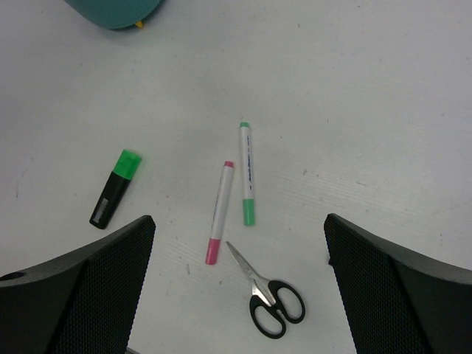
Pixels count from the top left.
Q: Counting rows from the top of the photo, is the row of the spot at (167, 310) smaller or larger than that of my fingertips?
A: Larger
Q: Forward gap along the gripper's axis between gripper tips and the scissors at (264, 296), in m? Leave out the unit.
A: 0.026
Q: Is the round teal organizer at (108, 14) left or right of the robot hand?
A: left
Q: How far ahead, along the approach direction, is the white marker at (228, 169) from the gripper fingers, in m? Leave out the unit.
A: 0.152
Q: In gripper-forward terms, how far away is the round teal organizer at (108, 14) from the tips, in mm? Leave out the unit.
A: 316
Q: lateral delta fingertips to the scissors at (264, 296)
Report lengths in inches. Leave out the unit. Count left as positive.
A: -1.0
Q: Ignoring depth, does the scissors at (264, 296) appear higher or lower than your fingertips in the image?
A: Lower
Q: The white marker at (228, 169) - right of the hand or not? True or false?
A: False
